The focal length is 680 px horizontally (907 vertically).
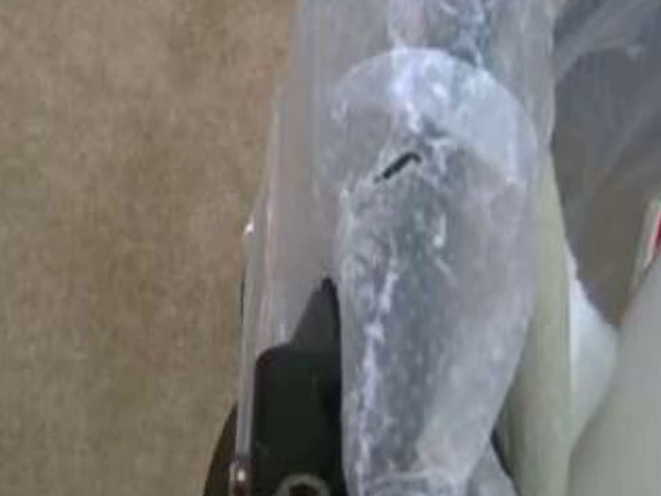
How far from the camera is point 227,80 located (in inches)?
22.50

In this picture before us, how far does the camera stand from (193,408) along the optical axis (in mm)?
438

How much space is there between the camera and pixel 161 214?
0.498 meters

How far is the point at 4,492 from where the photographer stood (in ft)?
1.269

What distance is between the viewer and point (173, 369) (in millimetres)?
447

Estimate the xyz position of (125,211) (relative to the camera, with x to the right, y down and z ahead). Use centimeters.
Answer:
(-15.1, -1.9, 49.2)

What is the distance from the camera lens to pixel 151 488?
0.409 metres

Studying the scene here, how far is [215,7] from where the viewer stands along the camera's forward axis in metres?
0.606

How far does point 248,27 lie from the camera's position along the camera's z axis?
1.981ft

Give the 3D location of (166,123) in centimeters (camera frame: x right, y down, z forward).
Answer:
(-12.9, -7.2, 53.7)

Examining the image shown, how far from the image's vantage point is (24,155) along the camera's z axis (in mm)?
495

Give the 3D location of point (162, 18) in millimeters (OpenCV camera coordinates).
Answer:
(-144, -145, 588)
